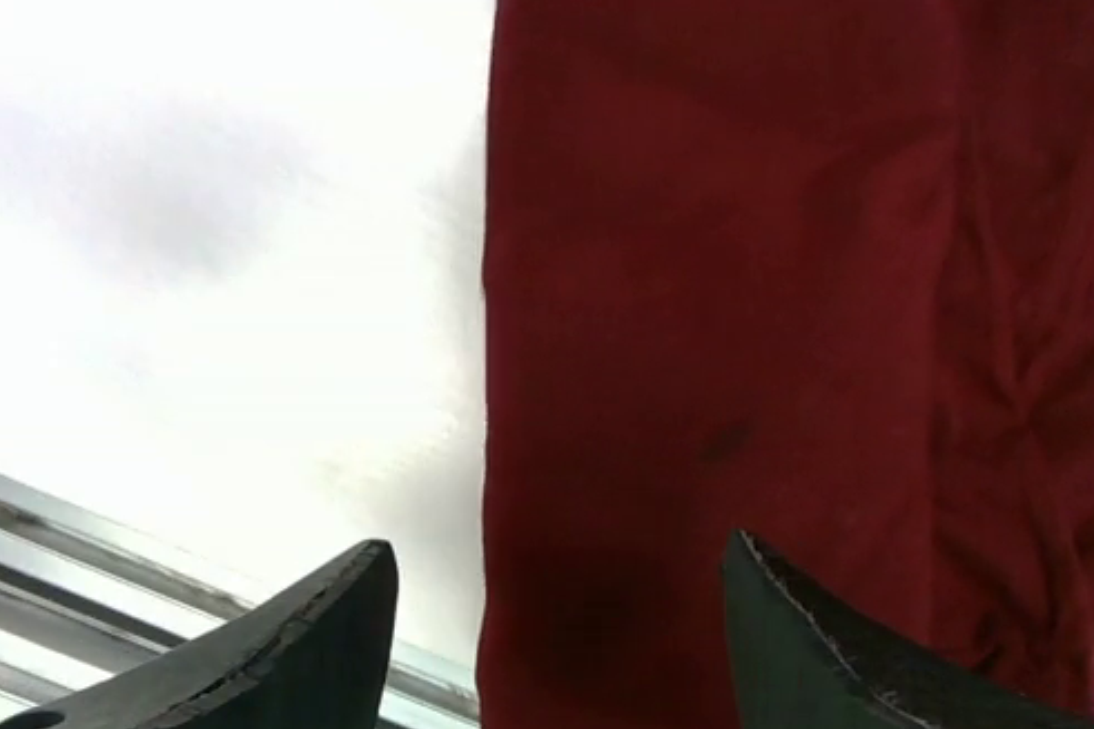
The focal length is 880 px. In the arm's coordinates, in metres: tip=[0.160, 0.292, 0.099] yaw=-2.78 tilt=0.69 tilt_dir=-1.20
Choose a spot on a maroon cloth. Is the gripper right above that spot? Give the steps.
Maroon cloth: at (878, 266)
Going straight down, the gripper lands at: (566, 489)
Offset right in the image ≈ 0.071 m
Offset up in the image ≈ 0.048 m
Image right, in the arm's axes = (cos(yaw), sin(yaw)) = (cos(-2.78), sin(-2.78)) = (-0.935, -0.354)
Image up, in the arm's axes = (-sin(yaw), cos(yaw)) = (0.354, -0.935)
Move = offset right × image right + offset up × image up = 0.071 × (-0.935, -0.354) + 0.048 × (0.354, -0.935) = (-0.049, -0.070) m
Goal = tip + move = (0.160, 0.292) + (-0.049, -0.070) = (0.111, 0.222) m
Distance to move = √((-0.049)² + (-0.070)²) = 0.085 m
Lined up (within 0.02 m)? 0.085 ≥ 0.02, so no
